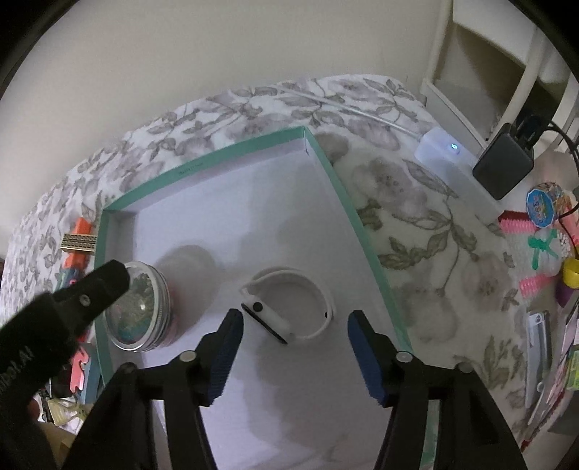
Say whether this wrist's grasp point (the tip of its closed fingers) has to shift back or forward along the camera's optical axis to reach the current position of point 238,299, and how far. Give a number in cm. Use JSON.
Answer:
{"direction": "forward", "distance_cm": 2.9}

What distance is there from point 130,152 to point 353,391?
0.40 metres

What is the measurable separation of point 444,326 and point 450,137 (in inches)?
7.67

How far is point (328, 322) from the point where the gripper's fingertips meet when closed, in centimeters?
2.4

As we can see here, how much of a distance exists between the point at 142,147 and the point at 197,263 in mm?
229

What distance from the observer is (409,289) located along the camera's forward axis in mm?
154

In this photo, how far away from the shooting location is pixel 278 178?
0.19m

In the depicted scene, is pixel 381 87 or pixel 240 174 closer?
pixel 240 174

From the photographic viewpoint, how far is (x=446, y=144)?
0.556ft

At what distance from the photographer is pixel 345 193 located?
0.509 feet

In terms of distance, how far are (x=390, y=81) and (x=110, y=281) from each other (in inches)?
16.91

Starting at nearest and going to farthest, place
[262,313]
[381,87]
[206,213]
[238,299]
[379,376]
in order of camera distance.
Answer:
[379,376]
[262,313]
[238,299]
[206,213]
[381,87]

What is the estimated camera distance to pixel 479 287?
14.6 cm

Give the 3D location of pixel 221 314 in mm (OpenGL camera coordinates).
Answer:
(-53, -44, -155)

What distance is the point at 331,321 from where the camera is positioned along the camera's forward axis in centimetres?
14.8

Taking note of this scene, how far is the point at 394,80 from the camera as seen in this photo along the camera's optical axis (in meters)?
0.26

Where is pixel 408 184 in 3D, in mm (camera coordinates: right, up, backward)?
(111, 67, -186)

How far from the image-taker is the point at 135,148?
9.72 inches

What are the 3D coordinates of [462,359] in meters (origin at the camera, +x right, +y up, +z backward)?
(0.138, -0.085, -0.127)

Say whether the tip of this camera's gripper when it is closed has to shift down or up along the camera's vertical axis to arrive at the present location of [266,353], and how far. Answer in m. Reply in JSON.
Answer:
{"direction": "down", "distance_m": 0.032}

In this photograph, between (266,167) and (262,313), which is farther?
(266,167)

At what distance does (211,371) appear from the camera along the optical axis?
6.7cm

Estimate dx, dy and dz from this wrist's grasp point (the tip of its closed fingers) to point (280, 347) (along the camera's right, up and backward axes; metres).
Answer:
(-0.010, -0.028, -0.014)

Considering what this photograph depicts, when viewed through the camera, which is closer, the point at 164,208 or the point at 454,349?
the point at 454,349

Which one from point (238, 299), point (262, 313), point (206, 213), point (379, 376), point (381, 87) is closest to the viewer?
point (379, 376)

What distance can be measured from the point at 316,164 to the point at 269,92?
0.583 feet

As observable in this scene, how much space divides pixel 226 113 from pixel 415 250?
279 millimetres
